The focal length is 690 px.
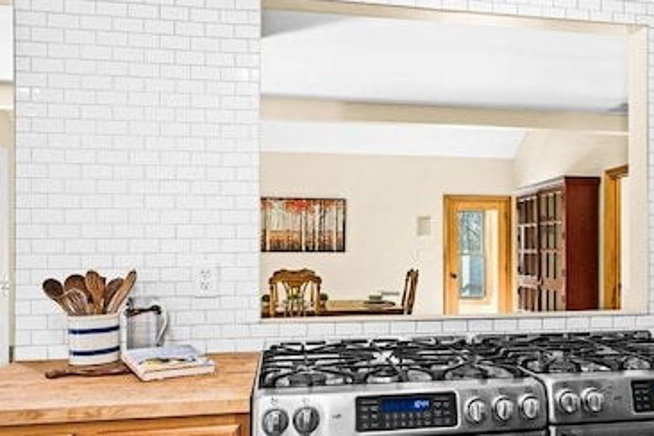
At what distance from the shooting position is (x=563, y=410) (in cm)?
172

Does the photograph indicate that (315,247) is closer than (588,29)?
No

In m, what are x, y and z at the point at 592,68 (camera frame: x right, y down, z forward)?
(1.84, -1.04, 4.66)

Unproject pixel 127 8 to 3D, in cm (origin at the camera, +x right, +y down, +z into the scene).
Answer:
(-65, -69, 240)

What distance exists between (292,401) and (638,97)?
1.87m

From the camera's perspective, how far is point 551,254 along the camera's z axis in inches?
253

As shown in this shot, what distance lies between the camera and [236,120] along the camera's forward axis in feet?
7.94

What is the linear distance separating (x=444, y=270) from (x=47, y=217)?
19.6ft

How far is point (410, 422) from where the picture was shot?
1671 millimetres

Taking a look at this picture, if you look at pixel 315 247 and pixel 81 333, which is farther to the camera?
pixel 315 247

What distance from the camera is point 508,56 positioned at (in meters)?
4.49

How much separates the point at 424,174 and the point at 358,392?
6.25 m

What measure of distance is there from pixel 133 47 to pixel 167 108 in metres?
0.22

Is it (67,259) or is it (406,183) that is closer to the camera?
(67,259)

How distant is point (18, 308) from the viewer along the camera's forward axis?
2.33 m

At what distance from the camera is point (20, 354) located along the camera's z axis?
7.55 ft

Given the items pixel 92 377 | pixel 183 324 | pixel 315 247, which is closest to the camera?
pixel 92 377

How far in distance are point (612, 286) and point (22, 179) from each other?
16.0 ft

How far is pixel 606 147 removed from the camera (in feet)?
19.7

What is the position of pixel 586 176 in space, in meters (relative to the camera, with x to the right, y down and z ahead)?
(2.41, -0.39, 6.17)

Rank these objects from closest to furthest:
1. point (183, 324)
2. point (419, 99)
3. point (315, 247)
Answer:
point (183, 324) → point (419, 99) → point (315, 247)

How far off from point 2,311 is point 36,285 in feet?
8.91

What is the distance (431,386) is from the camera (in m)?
1.71
